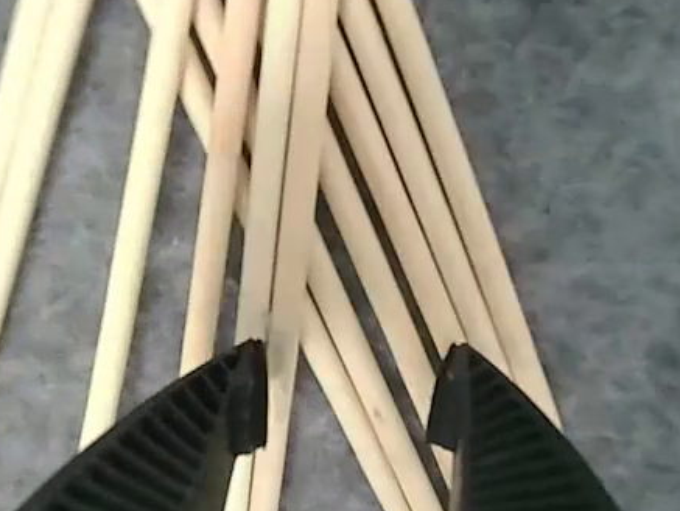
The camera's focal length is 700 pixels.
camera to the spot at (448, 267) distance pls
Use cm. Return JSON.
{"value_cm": 13.2}
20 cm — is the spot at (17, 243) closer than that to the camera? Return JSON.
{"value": true}
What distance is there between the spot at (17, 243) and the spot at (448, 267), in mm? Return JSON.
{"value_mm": 80}
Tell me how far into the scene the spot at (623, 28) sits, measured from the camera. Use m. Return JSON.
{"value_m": 0.125}
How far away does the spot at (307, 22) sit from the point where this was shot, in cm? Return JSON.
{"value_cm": 11.9}
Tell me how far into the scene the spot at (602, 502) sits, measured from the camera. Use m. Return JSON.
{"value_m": 0.093}
